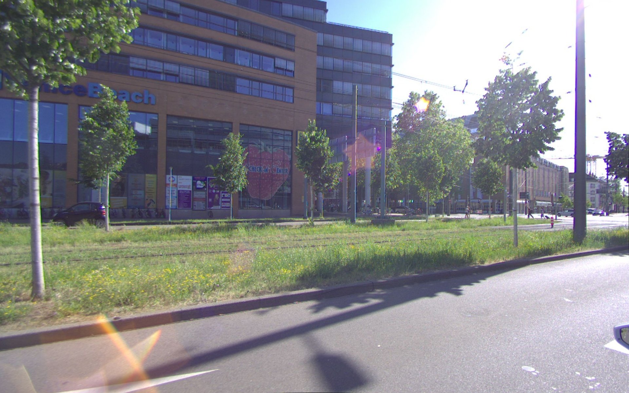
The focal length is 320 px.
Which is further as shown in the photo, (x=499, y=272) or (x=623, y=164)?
(x=623, y=164)

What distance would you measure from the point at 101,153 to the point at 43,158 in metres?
22.3

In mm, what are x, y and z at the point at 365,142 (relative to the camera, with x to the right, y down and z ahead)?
(3972, -4464, 26586)

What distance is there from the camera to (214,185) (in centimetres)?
3604

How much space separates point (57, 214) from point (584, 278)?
1422 inches

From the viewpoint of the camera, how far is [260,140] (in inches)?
1524

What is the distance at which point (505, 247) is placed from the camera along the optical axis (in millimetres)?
9142

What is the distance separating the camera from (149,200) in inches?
1311

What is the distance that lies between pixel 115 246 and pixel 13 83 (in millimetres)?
7603

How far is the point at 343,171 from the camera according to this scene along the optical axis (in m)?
57.4

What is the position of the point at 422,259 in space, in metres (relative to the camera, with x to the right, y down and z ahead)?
(2.27, 1.26, 6.95)

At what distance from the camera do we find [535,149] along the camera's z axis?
9.94 meters

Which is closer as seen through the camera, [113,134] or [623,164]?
[113,134]

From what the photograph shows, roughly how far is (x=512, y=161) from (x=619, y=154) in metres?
10.7

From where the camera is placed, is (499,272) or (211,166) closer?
(499,272)

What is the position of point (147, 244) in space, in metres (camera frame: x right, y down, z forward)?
(-5.96, 1.54, 11.37)

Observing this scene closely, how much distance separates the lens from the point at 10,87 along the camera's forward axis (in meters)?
4.34

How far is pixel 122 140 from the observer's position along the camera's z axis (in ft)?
50.2

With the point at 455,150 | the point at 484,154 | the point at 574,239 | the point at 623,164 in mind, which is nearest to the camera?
the point at 484,154

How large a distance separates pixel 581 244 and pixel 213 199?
32569 mm

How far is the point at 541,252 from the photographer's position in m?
9.04

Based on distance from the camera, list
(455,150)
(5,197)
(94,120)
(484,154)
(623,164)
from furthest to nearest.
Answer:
1. (455,150)
2. (5,197)
3. (623,164)
4. (94,120)
5. (484,154)

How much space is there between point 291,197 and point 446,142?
2767 centimetres
